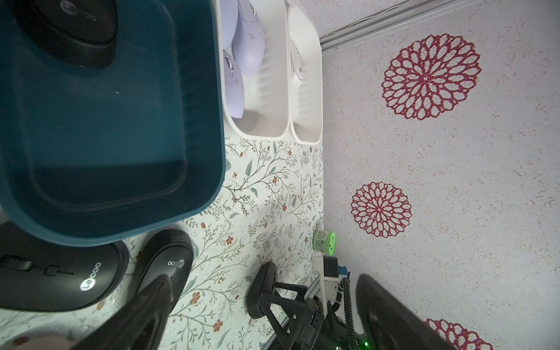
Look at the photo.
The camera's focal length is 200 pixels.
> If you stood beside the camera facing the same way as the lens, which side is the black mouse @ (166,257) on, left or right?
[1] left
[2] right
[1]
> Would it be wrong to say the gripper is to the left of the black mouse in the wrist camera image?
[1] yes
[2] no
[1]
